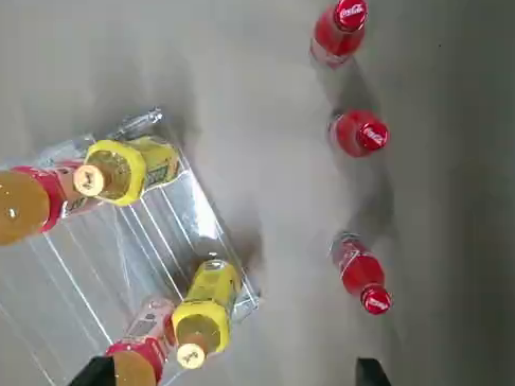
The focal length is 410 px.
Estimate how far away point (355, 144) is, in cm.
41.2
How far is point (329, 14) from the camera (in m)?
0.385
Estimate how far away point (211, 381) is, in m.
0.666
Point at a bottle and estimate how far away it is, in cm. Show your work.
Pixel: (200, 319)
Opposite edges: (176, 308), (229, 319)
Apparent size = √((229 − 176)² + (319 − 308)²) = 54 px
True size ≈ 6.0 cm
Distance from the camera = focal length × true size / apparent size = 410 × 6.0 / 54 = 45.6 cm
